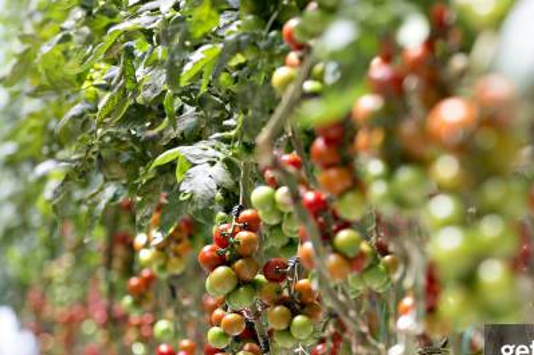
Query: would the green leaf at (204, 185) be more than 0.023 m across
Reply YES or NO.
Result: YES.
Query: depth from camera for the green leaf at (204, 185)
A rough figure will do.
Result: About 1.5 m.
